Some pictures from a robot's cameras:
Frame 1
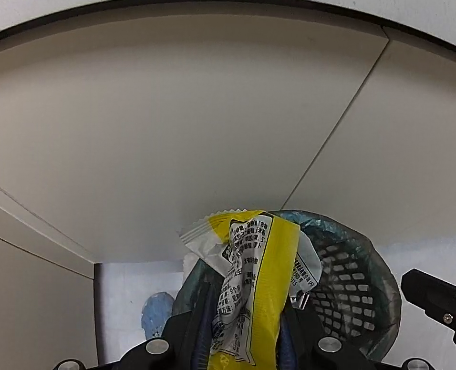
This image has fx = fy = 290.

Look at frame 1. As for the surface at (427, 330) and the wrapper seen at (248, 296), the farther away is the surface at (427, 330).
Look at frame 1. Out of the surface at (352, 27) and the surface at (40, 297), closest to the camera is the surface at (352, 27).
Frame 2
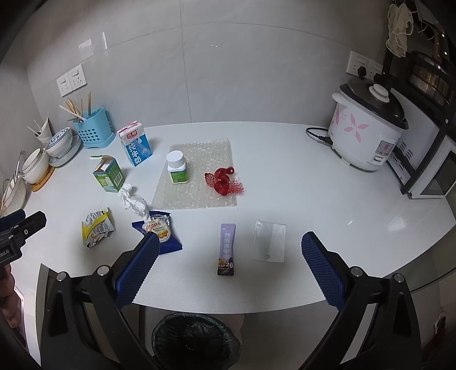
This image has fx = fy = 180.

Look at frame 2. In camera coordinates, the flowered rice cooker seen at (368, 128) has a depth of 0.331 meters.
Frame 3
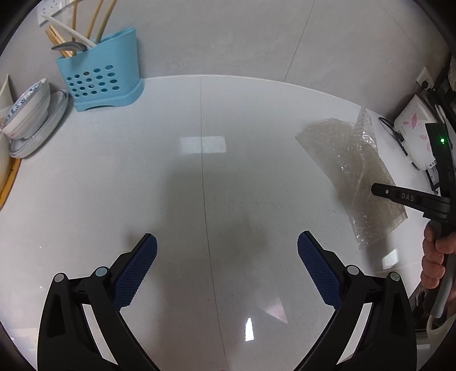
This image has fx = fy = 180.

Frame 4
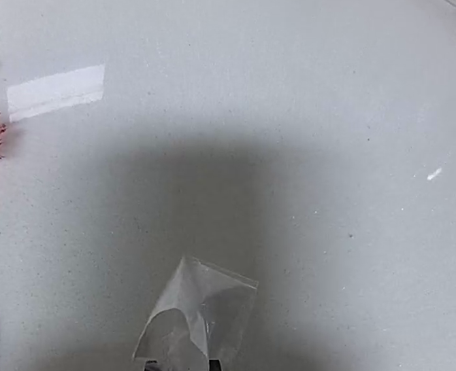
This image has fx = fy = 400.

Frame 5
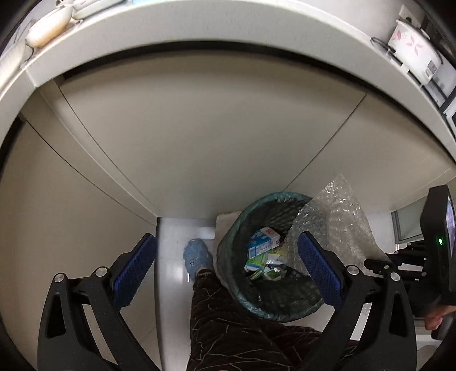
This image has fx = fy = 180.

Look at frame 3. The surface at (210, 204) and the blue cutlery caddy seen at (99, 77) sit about 0.277 meters from each other.
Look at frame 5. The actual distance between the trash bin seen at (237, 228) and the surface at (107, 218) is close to 0.304 meters.
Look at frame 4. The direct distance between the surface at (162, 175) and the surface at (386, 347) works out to 0.124 meters.
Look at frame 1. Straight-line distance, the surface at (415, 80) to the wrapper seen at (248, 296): 0.215 meters.
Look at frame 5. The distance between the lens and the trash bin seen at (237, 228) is 0.332 meters.
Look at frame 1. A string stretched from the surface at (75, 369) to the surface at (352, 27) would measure 0.217 meters.
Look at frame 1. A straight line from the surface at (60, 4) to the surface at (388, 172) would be 0.388 meters long.
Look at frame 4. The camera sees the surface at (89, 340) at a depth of 0.141 meters.
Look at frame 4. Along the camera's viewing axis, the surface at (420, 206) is 0.190 meters out.
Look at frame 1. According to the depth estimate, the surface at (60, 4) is 0.105 meters from the camera.
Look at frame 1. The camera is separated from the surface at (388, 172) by 0.351 meters.
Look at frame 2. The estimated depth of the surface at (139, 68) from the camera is 0.399 meters.
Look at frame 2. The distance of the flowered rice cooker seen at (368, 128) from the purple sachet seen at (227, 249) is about 0.440 meters.
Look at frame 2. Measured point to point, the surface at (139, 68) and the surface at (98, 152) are 0.332 meters apart.
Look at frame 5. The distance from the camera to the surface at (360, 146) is 0.243 meters.
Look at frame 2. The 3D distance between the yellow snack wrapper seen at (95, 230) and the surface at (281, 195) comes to 0.419 meters.
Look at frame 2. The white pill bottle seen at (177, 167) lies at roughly 0.355 meters from the camera.
